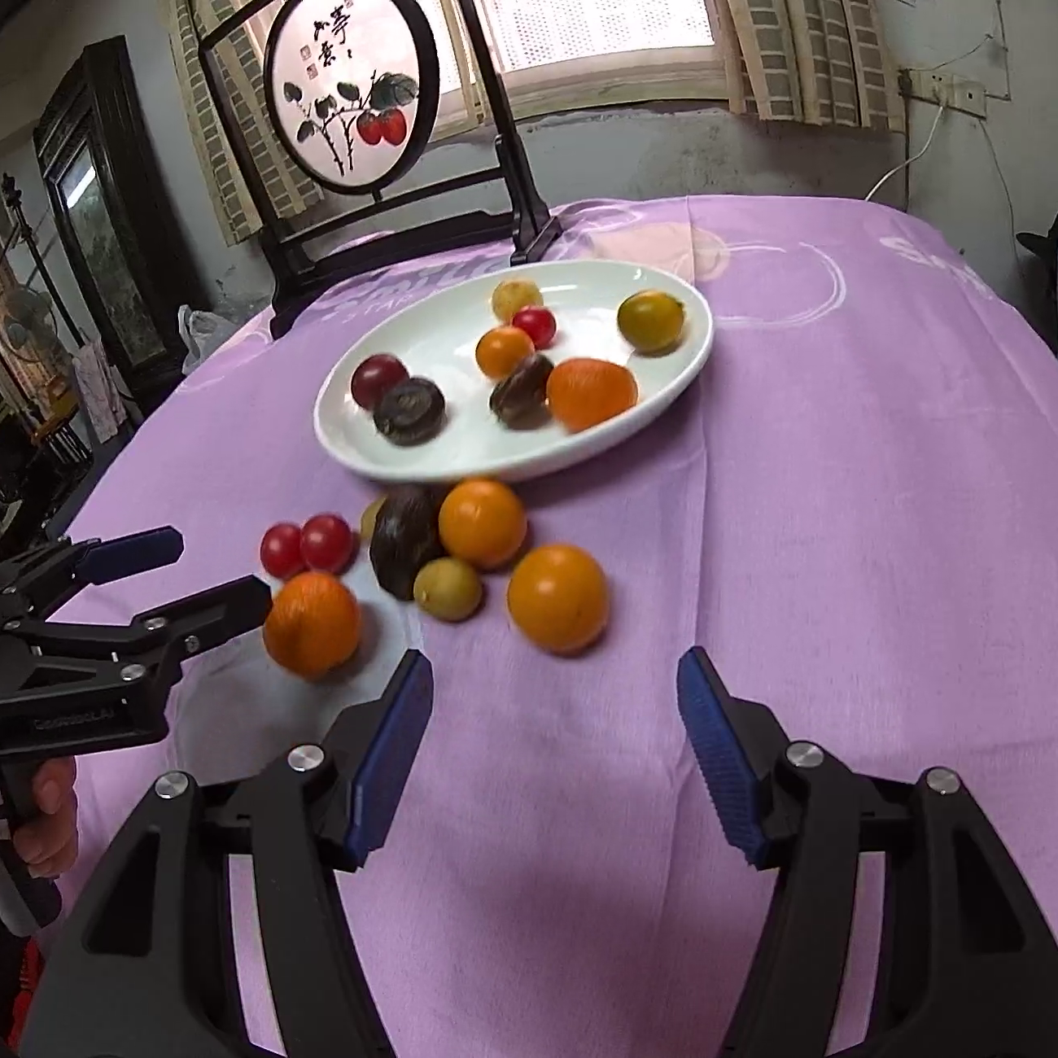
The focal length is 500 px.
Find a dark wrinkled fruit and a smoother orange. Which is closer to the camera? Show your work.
Dark wrinkled fruit: pixel (408, 413), depth ≈ 26.9 cm
Smoother orange: pixel (481, 516), depth ≈ 19.9 cm
Compare the depths: 19.9 < 26.9
Closer to the camera: smoother orange
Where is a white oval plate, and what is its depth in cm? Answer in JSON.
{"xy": [435, 332], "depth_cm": 36.6}
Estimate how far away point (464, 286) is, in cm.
37.3
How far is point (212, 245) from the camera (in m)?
1.13
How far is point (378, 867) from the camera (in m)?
0.14
